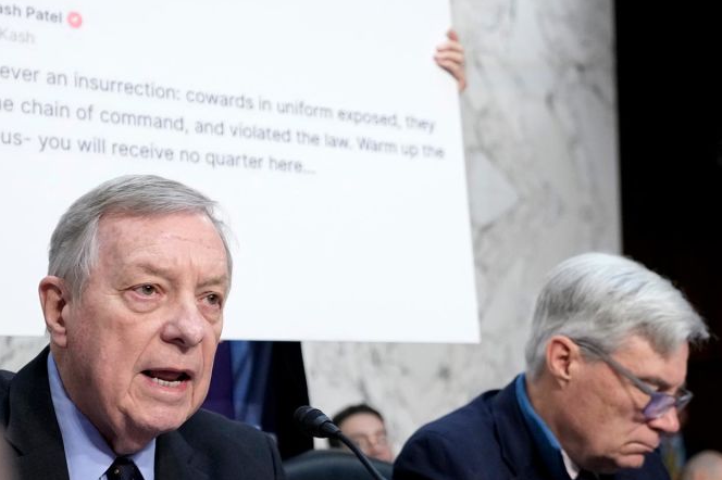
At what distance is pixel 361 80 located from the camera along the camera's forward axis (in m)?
3.37

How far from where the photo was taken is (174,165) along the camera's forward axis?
3.03 m

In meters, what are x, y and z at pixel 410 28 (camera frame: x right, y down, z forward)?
(0.13, -0.54, 3.50)

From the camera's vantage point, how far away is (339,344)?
4025mm

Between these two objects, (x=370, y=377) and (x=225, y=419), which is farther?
(x=370, y=377)

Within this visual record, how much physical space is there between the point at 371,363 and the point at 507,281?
62cm

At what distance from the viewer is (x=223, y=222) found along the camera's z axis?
221 centimetres

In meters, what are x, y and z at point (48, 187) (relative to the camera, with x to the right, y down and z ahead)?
(-0.65, -0.11, 2.84)

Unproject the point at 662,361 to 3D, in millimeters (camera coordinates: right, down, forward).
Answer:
(575, 231, 2599)

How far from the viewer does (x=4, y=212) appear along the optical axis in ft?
9.12

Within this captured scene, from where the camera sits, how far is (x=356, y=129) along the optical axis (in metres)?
3.32

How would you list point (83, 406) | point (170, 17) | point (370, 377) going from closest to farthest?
point (83, 406) < point (170, 17) < point (370, 377)

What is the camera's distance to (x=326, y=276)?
3.19 meters

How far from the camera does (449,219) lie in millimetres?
3445

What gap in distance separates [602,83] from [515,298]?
0.97 metres

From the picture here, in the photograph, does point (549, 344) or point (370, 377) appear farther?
point (370, 377)

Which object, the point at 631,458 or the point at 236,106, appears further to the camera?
the point at 236,106

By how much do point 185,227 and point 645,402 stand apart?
98 cm

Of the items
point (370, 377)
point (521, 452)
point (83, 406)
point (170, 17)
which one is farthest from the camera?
point (370, 377)

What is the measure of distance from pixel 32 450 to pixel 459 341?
1674 mm

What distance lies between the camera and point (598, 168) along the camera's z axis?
4839mm

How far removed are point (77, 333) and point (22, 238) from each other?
771 mm

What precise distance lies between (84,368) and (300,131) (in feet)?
4.23
